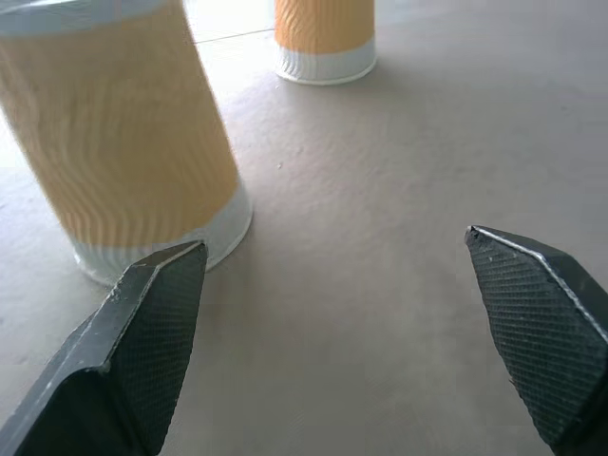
* **extra camera distance pixel (397, 51) compared to pixel (370, 193):** 10.9 cm
* **distance pixel (84, 46) to pixel (370, 193):** 11.1 cm
* **pixel (7, 245) / pixel (397, 51) distance:** 26.0 cm
